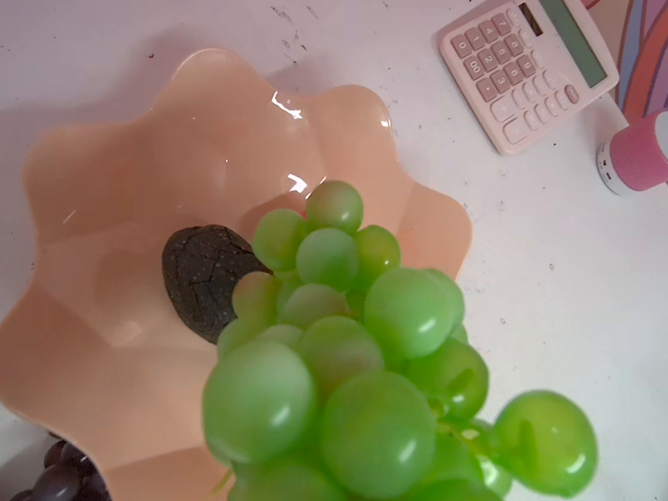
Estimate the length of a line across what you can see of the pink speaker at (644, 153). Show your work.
Actual span ≈ 6.2 cm
Opposite edges: (633, 123), (658, 186)
Span in pixels = √((658 − 633)² + (186 − 123)²) = 68 px
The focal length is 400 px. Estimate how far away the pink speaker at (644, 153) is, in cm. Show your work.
Depth = focal length × actual span / span in pixels = 400 × 6.2 / 68 = 36.5 cm
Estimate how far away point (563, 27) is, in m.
0.404
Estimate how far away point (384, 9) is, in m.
0.365
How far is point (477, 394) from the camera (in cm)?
9.2
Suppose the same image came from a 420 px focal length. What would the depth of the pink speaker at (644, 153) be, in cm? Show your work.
Depth = focal length × actual span / span in pixels = 420 × 6.2 / 68 = 38.3 cm
